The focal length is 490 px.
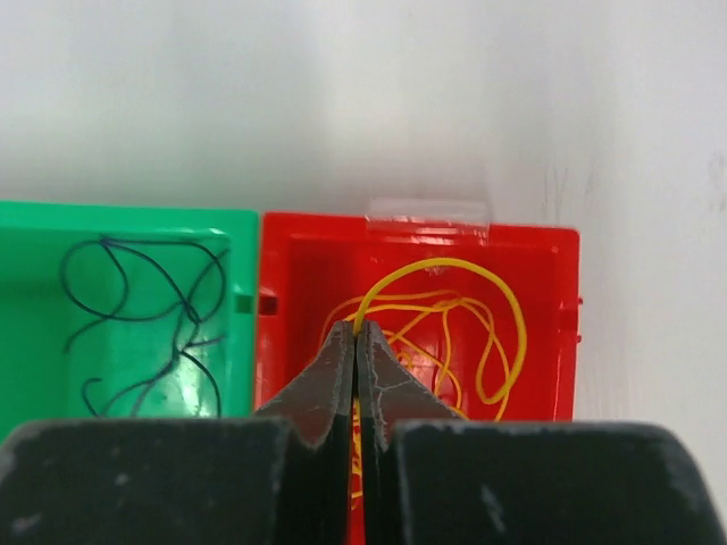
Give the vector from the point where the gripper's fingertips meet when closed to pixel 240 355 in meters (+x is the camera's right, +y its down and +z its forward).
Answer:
(-0.044, 0.014, 0.034)

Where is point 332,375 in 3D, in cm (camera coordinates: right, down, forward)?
(-0.6, 2.1, 9.8)

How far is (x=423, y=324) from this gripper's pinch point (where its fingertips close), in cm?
11.1

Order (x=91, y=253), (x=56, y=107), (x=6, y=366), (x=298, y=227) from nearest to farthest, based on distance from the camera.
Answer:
(x=298, y=227) → (x=6, y=366) → (x=91, y=253) → (x=56, y=107)

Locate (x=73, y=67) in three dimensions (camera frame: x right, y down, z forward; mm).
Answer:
(-157, -111, 263)

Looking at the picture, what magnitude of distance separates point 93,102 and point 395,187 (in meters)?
0.17

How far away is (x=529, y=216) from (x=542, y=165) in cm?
2.9

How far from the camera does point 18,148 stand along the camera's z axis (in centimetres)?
26.0

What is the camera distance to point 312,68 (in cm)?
26.5

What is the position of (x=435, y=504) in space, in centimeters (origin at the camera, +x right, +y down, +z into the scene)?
(0.5, 1.5, 3.1)

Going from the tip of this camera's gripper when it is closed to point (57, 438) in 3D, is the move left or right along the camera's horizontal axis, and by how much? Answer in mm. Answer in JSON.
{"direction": "left", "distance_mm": 19}

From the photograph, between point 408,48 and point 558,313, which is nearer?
point 558,313

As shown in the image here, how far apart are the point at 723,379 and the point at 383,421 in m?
0.27

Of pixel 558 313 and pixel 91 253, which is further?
pixel 91 253

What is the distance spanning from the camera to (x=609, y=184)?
267mm

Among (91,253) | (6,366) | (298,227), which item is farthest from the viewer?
(91,253)

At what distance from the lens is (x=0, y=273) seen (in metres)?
0.20

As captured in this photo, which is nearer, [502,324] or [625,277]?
[502,324]

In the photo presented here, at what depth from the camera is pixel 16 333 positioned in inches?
8.33

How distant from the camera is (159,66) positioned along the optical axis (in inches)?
10.39

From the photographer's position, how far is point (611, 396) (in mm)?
265

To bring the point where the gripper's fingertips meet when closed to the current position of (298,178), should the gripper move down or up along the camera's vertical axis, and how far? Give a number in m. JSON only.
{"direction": "up", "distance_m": 0.067}

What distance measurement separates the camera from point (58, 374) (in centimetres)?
24.1

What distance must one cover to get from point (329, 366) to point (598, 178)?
223mm

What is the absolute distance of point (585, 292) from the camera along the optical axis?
266mm

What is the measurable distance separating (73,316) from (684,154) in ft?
1.10

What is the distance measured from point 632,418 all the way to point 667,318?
2.27 inches
